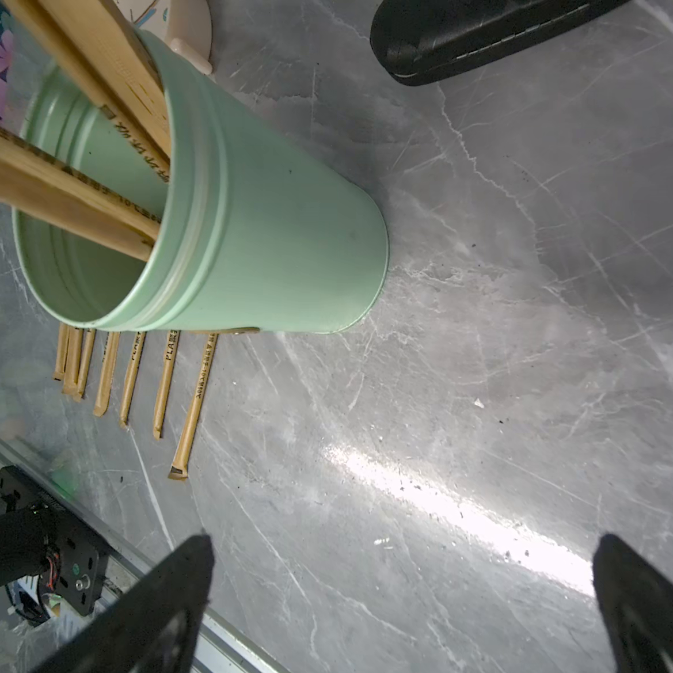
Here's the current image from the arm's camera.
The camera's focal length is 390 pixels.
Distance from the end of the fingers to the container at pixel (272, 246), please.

122 mm

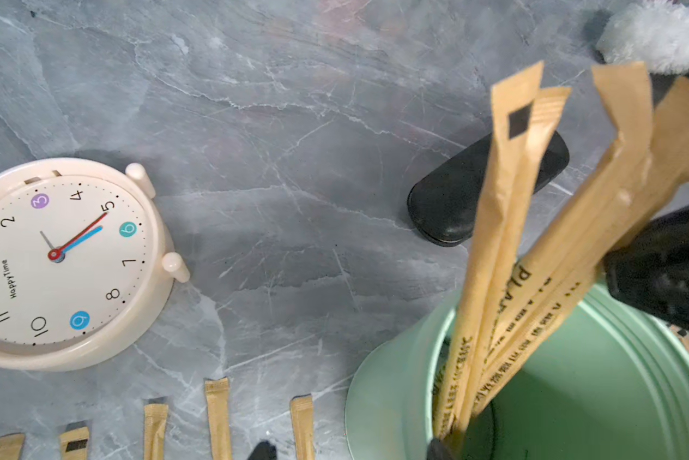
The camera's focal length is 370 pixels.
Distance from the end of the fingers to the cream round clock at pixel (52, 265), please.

229 mm

